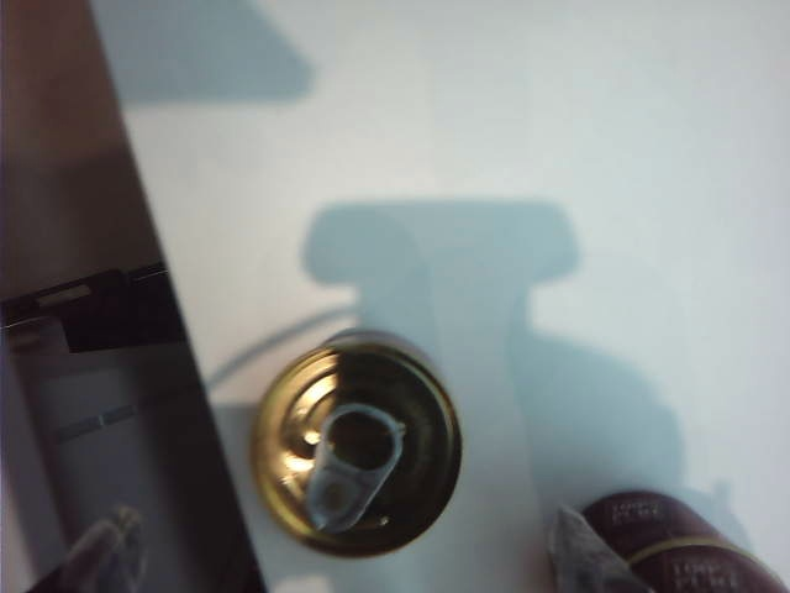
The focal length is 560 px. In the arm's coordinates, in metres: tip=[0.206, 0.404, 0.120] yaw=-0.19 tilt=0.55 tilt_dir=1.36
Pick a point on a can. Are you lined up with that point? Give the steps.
Can: pixel (358, 435)
Going straight down, the gripper lands at: (366, 441)
Gap right in the image ≈ -0.001 m
Gap up in the image ≈ 0.002 m
Image right, in the arm's axes = (cos(yaw), sin(yaw)) = (cos(-0.19), sin(-0.19)) = (0.982, -0.189)
Image up, in the arm's axes = (-sin(yaw), cos(yaw)) = (0.189, 0.982)
Move = gap right × image right + gap up × image up = -0.001 × (0.982, -0.189) + 0.002 × (0.189, 0.982) = (-0.001, 0.002) m
New position = tip + move = (0.206, 0.404) + (-0.001, 0.002) = (0.205, 0.406) m
Distance to move = √((-0.001)² + 0.002²) = 0.002 m
Lined up (within 0.02 m)? 0.002 < 0.02, so yes
